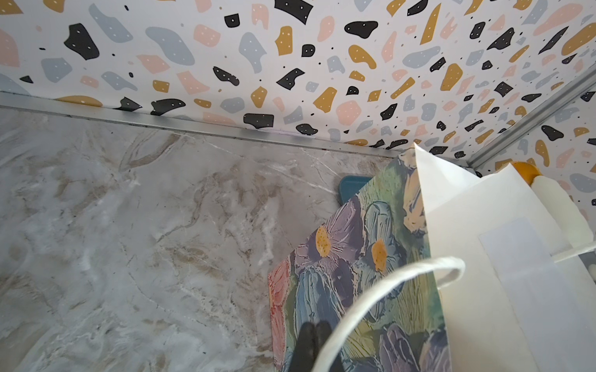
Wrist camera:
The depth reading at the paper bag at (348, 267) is eight inches.
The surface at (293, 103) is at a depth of nineteen inches.
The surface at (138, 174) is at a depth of fourteen inches.
